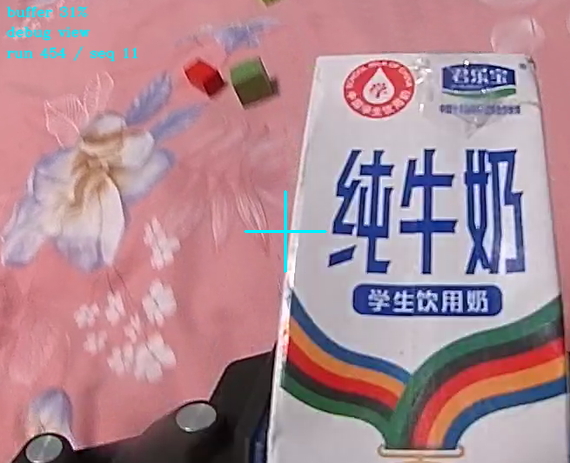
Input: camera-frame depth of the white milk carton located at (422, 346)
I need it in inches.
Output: Close to 3.2 inches.
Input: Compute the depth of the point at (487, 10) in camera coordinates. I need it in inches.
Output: Roughly 17.0 inches from the viewpoint.
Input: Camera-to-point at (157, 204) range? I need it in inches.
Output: Around 15.9 inches.
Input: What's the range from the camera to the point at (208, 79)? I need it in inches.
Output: The depth is 19.0 inches.
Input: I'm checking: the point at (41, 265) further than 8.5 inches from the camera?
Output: Yes.
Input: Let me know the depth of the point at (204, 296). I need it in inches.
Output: I'd say 13.4 inches.
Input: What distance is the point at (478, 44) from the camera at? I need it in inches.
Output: Estimated at 16.1 inches.
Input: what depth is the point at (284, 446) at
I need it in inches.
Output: I'd say 3.1 inches.
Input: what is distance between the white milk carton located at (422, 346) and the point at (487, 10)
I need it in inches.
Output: It comes to 17.5 inches.
